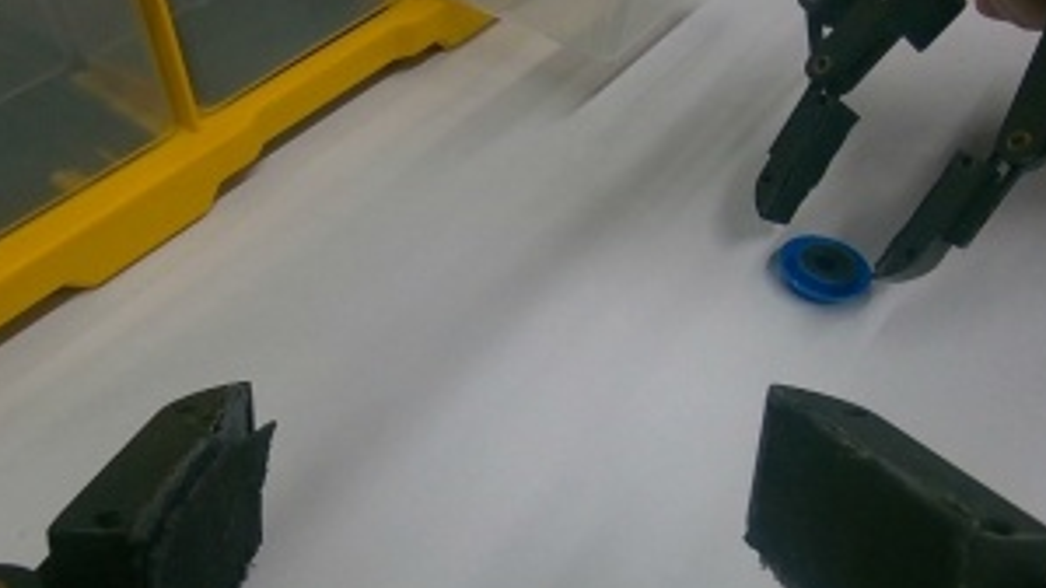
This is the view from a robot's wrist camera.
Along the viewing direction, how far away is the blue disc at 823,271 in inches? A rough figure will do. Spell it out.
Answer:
Ten inches
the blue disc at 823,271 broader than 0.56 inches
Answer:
Yes
